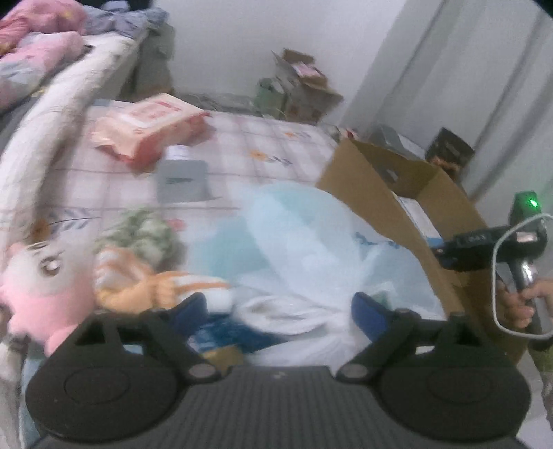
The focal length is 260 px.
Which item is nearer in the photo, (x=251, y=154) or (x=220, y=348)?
(x=220, y=348)

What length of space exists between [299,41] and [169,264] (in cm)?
191.0

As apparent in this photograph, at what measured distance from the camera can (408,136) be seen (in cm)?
140.0

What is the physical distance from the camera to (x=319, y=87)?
1422 millimetres

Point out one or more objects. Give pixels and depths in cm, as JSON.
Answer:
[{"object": "pale plastic bag", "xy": [311, 249], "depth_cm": 19.9}]

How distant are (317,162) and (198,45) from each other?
1.512 metres

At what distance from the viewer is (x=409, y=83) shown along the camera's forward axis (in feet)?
4.291

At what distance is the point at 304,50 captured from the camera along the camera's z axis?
5.086 feet

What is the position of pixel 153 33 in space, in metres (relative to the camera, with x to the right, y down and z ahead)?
(-0.768, -1.229, 1.058)

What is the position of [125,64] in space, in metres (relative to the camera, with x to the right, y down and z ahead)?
(-0.589, -0.655, 0.684)

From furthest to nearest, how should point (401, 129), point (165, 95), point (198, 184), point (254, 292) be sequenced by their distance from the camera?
point (401, 129), point (165, 95), point (198, 184), point (254, 292)

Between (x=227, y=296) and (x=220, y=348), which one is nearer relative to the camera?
(x=220, y=348)

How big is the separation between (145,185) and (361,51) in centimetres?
161.2

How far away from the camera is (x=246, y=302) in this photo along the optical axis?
0.642ft

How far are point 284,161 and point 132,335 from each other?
415 millimetres

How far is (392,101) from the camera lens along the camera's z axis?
4.751 ft

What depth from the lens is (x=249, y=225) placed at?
23.1cm

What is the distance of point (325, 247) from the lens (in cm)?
19.9
